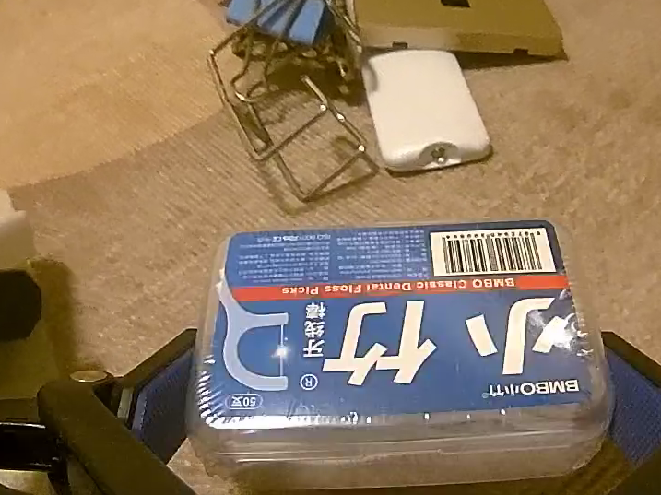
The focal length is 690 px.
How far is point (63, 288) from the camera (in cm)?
21.4
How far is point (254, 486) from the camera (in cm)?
11.5
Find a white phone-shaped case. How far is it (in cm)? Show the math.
Position in the image: (425, 114)
Edge pixels: (372, 117), (471, 95)
Size in pixels = sqrt((471 - 372)^2 + (117 - 95)^2) = 101 px
Physical size ≈ 3.8 cm
Distance = focal length * physical size / size in pixels = 690 * 3.8 / 101 = 26.0 cm
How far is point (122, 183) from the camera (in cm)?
24.9
